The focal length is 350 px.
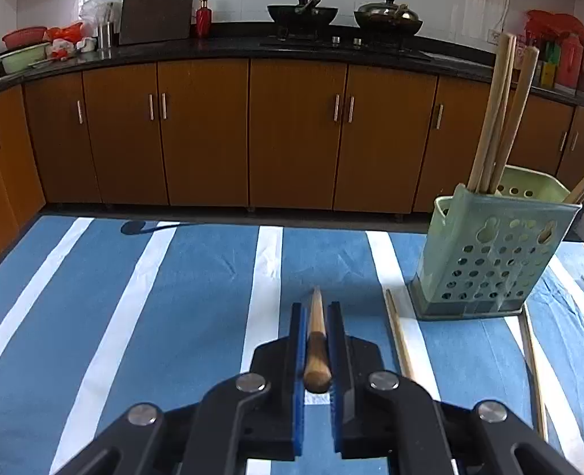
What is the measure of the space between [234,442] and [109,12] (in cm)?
209.3

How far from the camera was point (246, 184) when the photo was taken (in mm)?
1477

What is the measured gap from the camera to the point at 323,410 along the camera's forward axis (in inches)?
9.12

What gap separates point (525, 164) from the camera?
4.500 ft

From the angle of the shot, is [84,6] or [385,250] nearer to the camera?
[385,250]

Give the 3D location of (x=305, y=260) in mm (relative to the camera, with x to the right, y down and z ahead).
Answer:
(14, 25, 374)

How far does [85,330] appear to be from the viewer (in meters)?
0.27

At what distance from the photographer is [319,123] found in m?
1.31

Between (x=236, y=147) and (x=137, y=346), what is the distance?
120.0cm

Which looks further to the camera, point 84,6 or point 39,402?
point 84,6

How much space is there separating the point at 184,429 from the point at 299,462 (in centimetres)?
17.1

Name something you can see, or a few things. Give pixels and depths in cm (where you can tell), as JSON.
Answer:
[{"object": "green holder", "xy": [492, 250], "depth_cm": 25.7}, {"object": "blue-and-white striped tablecloth", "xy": [118, 313], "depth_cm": 29.4}, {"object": "black countertop", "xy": [226, 47], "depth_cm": 119.3}, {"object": "dark cutting board", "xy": [156, 16], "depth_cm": 144.7}, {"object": "wooden chopstick", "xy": [316, 342]}]

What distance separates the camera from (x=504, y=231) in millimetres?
244

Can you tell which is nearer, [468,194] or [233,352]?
[468,194]

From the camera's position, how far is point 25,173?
51.62 inches

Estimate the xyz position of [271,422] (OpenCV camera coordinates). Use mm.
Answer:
(-5, 39, 67)

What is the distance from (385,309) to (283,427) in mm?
271

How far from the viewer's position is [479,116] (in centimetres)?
126.1
